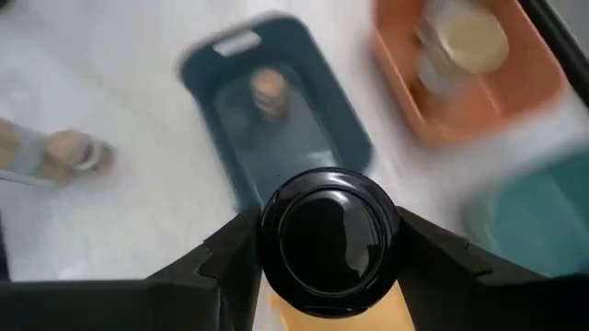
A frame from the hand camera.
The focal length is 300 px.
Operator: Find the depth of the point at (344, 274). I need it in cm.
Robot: 8.7 centimetres.
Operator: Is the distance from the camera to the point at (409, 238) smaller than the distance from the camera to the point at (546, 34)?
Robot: Yes.
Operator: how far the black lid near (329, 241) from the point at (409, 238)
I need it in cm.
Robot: 2.3 centimetres.
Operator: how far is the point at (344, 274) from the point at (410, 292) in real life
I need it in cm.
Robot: 2.0 centimetres.
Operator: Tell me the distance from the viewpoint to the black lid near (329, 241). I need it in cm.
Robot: 8.8 centimetres.
